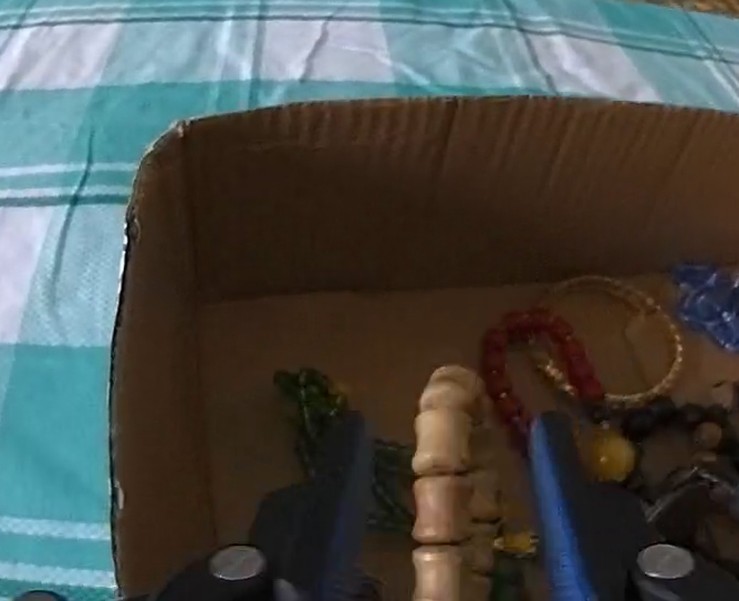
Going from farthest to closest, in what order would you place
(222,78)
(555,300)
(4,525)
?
(222,78) > (555,300) > (4,525)

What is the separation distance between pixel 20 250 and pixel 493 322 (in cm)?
20.5

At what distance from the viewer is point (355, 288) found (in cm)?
26.8

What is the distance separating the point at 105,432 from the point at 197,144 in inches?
4.20

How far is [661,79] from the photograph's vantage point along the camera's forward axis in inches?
16.42

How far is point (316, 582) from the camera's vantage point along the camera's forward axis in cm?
7.9

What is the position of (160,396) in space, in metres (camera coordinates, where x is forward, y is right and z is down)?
(0.170, -0.054, 0.025)

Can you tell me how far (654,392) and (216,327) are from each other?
0.168m

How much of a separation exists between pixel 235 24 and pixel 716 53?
361 millimetres

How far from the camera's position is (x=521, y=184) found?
0.777ft

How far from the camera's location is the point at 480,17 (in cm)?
43.5

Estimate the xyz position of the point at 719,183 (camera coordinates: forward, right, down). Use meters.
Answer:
(0.254, 0.144, -0.048)

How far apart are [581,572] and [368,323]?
0.187m

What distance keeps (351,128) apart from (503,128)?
5.1 cm

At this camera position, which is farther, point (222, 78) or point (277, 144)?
point (222, 78)

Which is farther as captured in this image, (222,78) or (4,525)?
(222,78)

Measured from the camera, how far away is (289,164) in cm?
21.0

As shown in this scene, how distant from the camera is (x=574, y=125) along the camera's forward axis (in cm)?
21.9

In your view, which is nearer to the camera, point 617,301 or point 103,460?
point 103,460

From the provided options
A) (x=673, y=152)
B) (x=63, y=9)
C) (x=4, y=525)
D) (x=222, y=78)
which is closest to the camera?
(x=4, y=525)

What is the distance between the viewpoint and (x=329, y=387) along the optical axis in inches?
8.76

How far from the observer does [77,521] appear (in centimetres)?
20.5

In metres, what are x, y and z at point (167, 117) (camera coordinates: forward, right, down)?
(0.334, -0.106, -0.092)
